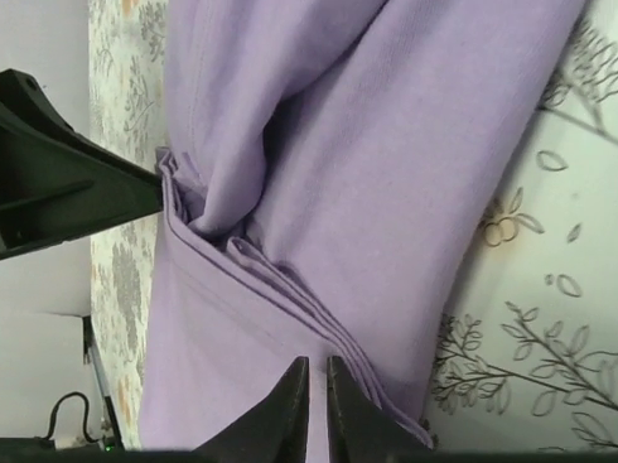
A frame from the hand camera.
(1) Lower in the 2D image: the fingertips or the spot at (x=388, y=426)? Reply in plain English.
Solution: The spot at (x=388, y=426) is lower in the 2D image.
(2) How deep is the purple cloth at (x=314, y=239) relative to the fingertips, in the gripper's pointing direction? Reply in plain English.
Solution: 0.032 m more.
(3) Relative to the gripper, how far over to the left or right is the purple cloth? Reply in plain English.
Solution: Looks like 0.001 m to the left.
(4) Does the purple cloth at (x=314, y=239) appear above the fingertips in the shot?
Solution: Yes.
